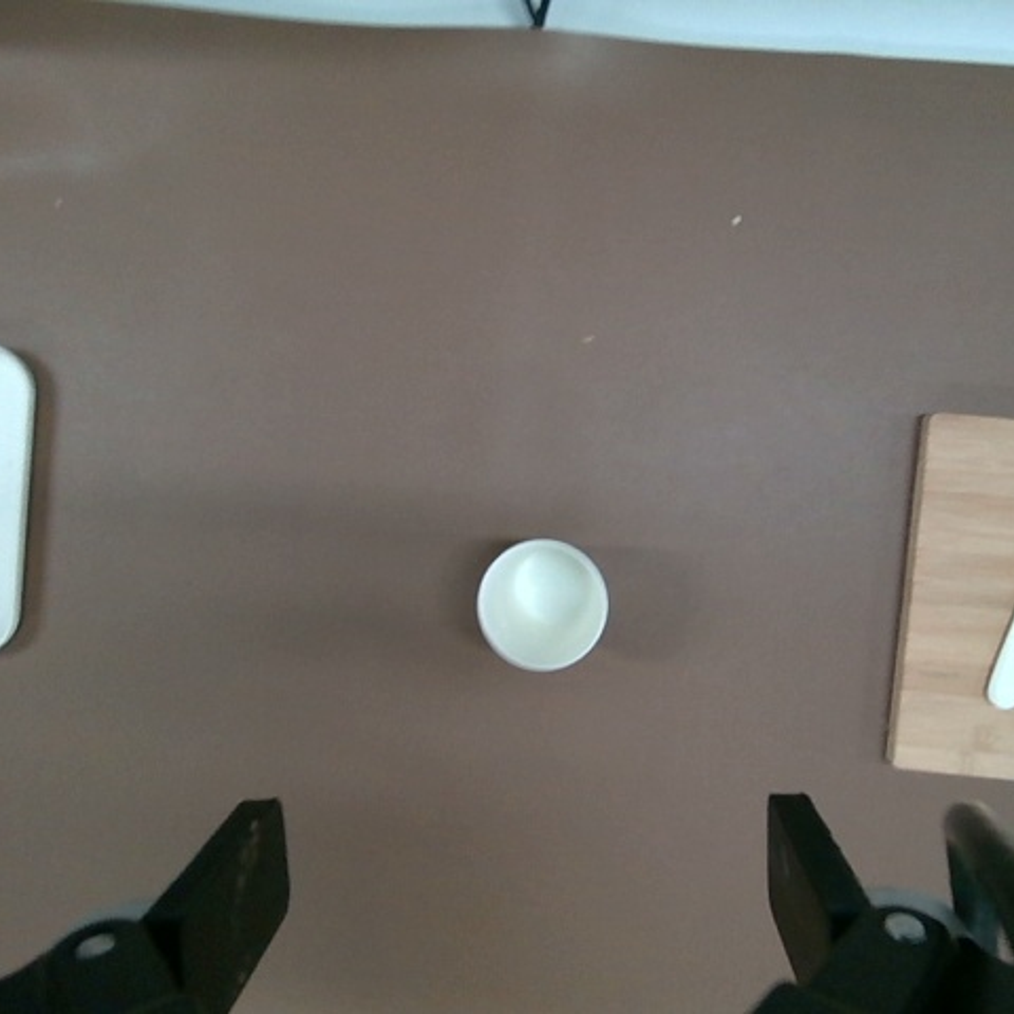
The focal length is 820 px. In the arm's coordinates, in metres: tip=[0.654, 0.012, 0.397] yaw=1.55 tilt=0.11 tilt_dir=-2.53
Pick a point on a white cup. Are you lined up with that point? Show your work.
White cup: at (543, 592)
Spot straight below the gripper: (591, 591)
Gap right in the image ≈ -0.032 m
Gap up in the image ≈ -0.004 m
Image right, in the arm's axes = (cos(yaw), sin(yaw)) = (cos(1.55), sin(1.55)) = (0.021, 1.000)
Image up, in the arm's axes = (-sin(yaw), cos(yaw)) = (-1.000, 0.021)
Move = gap right × image right + gap up × image up = -0.032 × (0.021, 1.000) + (-0.004) × (-1.000, 0.021) = (0.003, -0.032) m
New position = tip + move = (0.654, 0.012) + (0.003, -0.032) = (0.657, -0.020) m
Distance to move = √(0.003² + (-0.032)²) = 0.032 m
Lined up (within 0.02 m)? 0.032 ≥ 0.02, so no
